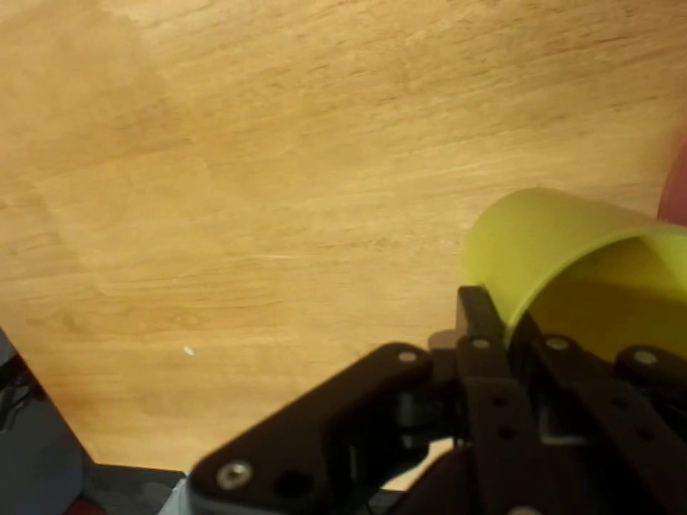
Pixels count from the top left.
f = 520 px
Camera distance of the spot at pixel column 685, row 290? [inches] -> 6.4 inches
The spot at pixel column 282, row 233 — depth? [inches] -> 13.3 inches
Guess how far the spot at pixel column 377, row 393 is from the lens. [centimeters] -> 10.7 centimeters
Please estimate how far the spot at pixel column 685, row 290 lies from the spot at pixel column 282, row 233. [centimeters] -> 23.2 centimeters
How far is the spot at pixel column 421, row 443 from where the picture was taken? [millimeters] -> 122 millimeters
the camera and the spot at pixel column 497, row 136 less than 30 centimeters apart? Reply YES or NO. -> YES
